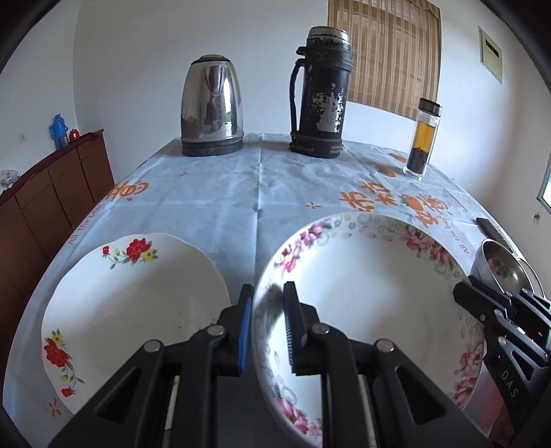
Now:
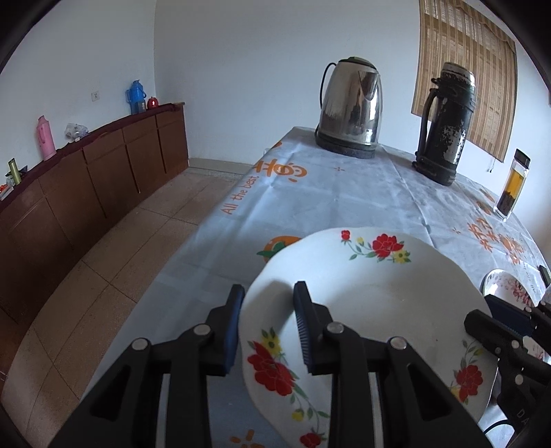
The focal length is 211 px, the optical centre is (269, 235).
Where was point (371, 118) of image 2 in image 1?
[227, 111]
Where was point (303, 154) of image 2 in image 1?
[158, 168]
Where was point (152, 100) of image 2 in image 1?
[73, 132]
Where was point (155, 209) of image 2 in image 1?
hidden
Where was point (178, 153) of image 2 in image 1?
[104, 181]
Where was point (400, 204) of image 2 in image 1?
[233, 194]
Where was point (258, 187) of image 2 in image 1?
[99, 214]
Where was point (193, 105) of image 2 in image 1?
[112, 131]
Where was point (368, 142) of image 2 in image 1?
[229, 136]
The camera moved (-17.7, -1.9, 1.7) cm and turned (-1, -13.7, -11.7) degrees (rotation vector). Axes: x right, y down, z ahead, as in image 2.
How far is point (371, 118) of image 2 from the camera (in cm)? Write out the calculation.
Match in image 1: (227, 111)
Lens distortion: too large to triangulate
Depth by eye ≈ 39.6 cm
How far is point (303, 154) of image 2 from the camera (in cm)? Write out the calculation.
Match in image 1: (158, 168)
Lens distortion: too large to triangulate
Depth by eye ≈ 41.2 cm
